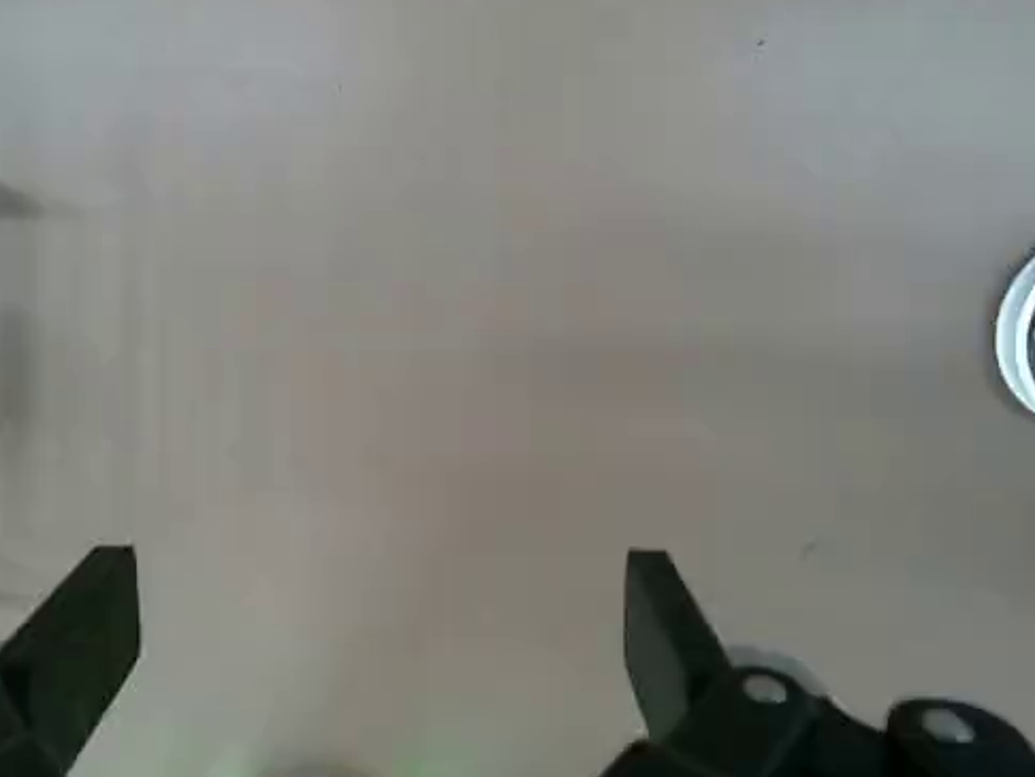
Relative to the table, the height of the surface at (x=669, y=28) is 0.0 centimeters.
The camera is 61.1 centimeters above the table.
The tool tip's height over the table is 46.8 centimeters.
